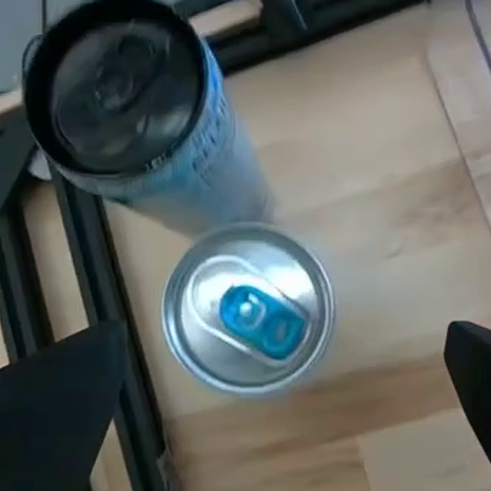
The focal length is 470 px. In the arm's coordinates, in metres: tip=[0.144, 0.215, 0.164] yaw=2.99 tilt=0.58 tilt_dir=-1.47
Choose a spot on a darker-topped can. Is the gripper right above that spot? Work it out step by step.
Darker-topped can: pixel (126, 106)
Going straight down, the gripper lands at: (295, 345)
Offset right in the image ≈ -0.041 m
Offset up in the image ≈ 0.064 m
Image right, in the arm's axes = (cos(yaw), sin(yaw)) = (cos(2.99), sin(2.99)) = (-0.989, 0.151)
Image up, in the arm's axes = (-sin(yaw), cos(yaw)) = (-0.151, -0.989)
Move = offset right * image right + offset up * image up = -0.041 * (-0.989, 0.151) + 0.064 * (-0.151, -0.989) = (0.031, -0.069) m
New position = tip + move = (0.144, 0.215) + (0.031, -0.069) = (0.175, 0.146) m
Length of the move = sqrt(0.031^2 + (-0.069)^2) = 0.076 m
Lined up (within 0.02 m)? 0.076 >= 0.02, so no
